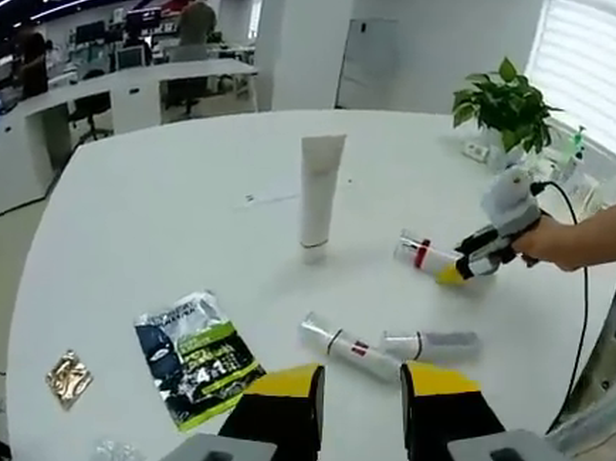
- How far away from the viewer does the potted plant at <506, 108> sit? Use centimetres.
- 73.3 centimetres.
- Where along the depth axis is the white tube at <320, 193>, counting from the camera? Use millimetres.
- 377 millimetres.
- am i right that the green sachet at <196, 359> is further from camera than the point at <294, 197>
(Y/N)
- N.
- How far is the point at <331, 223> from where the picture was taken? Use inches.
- 20.2 inches.
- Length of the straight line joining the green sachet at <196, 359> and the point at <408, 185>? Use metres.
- 0.568 metres.
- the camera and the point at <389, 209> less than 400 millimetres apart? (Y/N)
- N.
